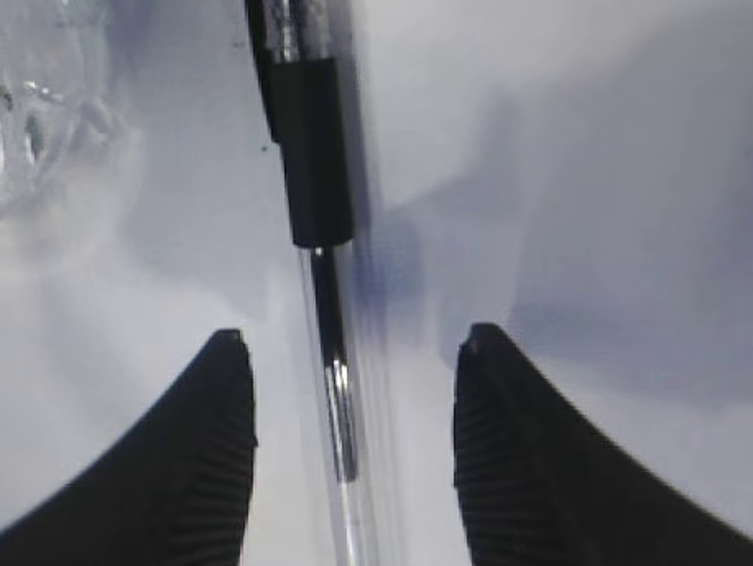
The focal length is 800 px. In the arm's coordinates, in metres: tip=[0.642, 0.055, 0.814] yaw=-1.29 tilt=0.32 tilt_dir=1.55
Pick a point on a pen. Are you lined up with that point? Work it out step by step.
Pen: pixel (311, 147)
Where the gripper would land: (377, 295)
Gap right in the picture ≈ -0.009 m
Gap up in the picture ≈ 0.027 m
Picture right, in the arm's axes = (cos(yaw), sin(yaw)) = (cos(-1.29), sin(-1.29)) = (0.277, -0.961)
Picture up, in the arm's axes = (-sin(yaw), cos(yaw)) = (0.961, 0.277)
Move = gap right × picture right + gap up × picture up = -0.009 × (0.277, -0.961) + 0.027 × (0.961, 0.277) = (0.023, 0.016) m
Target = tip + move = (0.642, 0.055) + (0.023, 0.016) = (0.665, 0.071) m
Distance to move = √(0.023² + 0.016²) = 0.028 m
Lined up (within 0.02 m)? 0.028 ≥ 0.02, so no
